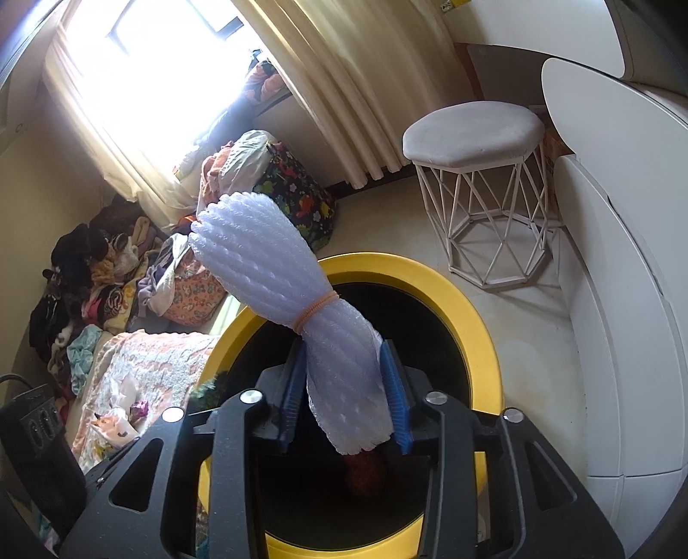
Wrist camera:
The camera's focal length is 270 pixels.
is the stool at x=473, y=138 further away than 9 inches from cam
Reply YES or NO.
YES.
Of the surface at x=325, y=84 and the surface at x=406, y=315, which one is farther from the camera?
The surface at x=325, y=84.
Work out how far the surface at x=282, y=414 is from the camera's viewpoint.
2.8 inches.
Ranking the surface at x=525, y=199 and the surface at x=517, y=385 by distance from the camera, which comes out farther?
The surface at x=525, y=199.
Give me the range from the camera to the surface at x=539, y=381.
18.5 inches.
